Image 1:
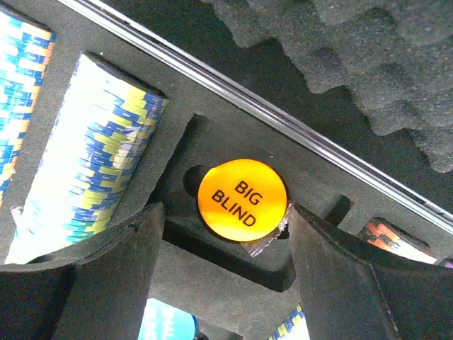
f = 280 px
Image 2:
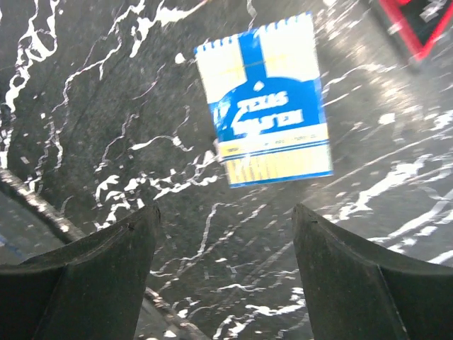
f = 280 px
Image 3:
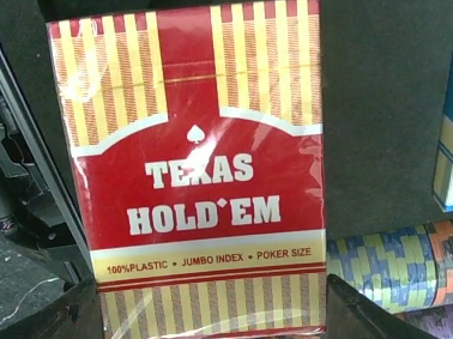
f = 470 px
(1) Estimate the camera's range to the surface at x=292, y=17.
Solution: around 0.114 m
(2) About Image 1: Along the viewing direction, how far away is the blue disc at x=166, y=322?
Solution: around 0.183 m
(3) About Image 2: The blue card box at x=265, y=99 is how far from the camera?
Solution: around 0.160 m
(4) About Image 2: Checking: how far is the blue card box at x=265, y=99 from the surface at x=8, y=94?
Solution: around 0.219 m
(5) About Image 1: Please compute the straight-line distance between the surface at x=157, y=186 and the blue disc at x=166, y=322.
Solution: around 0.100 m
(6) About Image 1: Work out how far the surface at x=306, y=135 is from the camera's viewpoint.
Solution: around 0.124 m
